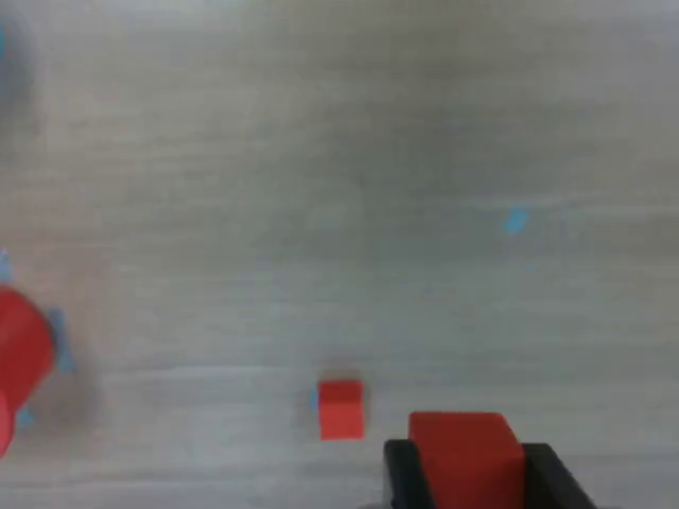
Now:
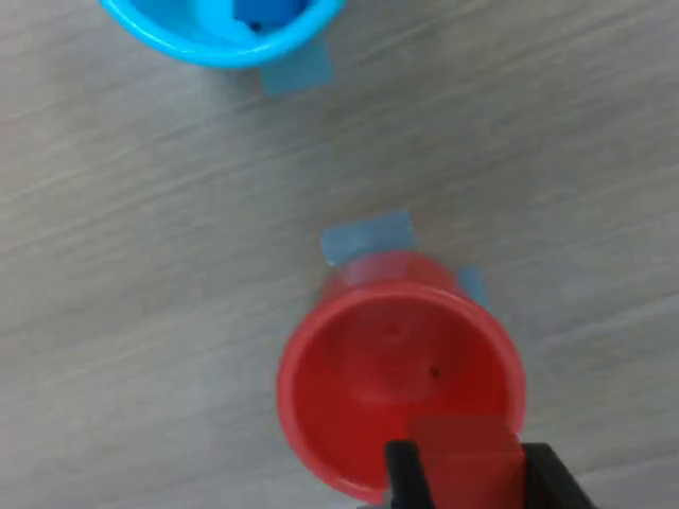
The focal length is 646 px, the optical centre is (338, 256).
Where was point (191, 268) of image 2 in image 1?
out of view
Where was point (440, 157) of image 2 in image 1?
[38, 225]
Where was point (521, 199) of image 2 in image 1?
[101, 274]
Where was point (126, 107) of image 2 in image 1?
out of view
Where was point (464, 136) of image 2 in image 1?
[58, 214]
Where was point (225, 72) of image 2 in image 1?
out of view
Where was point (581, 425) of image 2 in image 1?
[132, 451]
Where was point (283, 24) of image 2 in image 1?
out of view
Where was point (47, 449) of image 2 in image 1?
out of view
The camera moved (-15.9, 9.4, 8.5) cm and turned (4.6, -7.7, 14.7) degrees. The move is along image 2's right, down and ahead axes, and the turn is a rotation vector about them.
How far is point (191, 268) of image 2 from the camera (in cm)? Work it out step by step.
Same point in image 1: out of view, so can't triangulate
Depth by eye ≈ 31.8 cm
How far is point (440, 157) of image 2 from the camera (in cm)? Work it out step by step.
Same point in image 1: (38, 225)
Lens distortion: small
Without the rotation = (38, 225) rotated by (-4.6, 7.7, -14.7) degrees = (144, 339)
Shift in x = 144 - 440 = -296 px
Pixels from centre = 144 - 338 = -194 px
Depth = (focal length * move right - pixels from centre * move ahead) / shift = (646 * (-15.9) - (-194) * 8.5) / (-296) = (-10271.4 - (-1649)) / (-296) = -8622.4 / (-296) = 29.1 cm
